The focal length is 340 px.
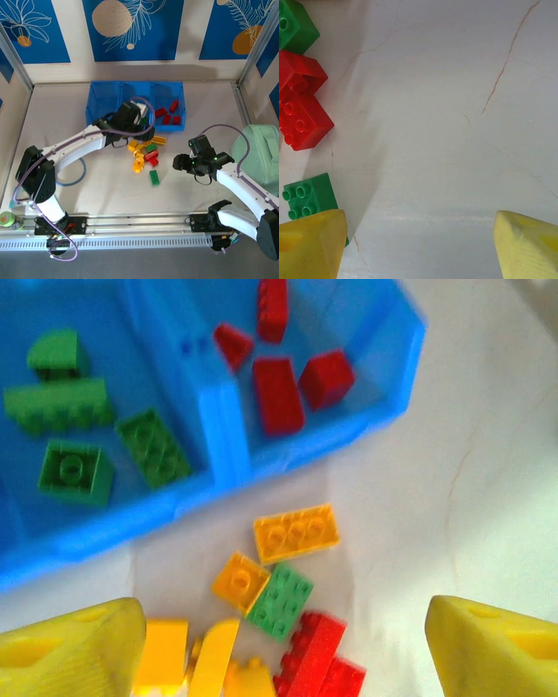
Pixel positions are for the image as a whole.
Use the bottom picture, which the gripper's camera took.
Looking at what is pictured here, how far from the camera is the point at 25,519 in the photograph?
236 mm

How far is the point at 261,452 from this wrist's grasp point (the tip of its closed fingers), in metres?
0.153

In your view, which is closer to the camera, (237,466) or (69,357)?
(237,466)

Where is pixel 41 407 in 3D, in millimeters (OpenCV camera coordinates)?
(-163, -55, 232)

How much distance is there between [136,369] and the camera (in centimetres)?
28.7

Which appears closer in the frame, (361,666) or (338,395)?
(361,666)

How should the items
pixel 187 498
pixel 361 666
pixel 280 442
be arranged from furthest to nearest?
pixel 361 666, pixel 280 442, pixel 187 498

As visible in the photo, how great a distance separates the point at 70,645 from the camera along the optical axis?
2.63 inches

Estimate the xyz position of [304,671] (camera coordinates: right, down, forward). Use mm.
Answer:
(17, 121, 224)

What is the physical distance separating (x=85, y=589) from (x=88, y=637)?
197 mm

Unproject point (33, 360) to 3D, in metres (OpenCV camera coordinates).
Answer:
(-0.174, -0.090, 0.240)

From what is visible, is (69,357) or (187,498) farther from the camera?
(69,357)

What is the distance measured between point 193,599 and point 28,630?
18.5cm

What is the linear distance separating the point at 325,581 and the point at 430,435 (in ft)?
0.606

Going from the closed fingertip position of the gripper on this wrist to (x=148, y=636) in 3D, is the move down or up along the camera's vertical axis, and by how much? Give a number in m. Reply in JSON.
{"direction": "down", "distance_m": 0.057}

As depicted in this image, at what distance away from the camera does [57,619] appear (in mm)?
78

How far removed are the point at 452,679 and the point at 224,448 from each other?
16.1cm

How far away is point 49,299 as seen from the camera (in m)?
0.284

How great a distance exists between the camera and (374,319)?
10.08 inches

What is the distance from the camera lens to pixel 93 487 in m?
0.216

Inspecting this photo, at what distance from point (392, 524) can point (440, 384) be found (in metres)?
0.173

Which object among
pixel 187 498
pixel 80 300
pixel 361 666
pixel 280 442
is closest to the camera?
pixel 187 498

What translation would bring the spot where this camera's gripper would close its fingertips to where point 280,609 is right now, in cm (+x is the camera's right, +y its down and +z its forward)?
(-0.1, 5.2, 14.9)

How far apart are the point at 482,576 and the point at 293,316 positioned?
0.307m

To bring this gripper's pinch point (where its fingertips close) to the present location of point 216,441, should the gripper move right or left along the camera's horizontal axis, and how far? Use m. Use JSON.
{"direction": "left", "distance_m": 0.038}

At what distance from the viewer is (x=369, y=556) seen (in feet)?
0.955

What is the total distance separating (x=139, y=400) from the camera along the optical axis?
27.9 cm
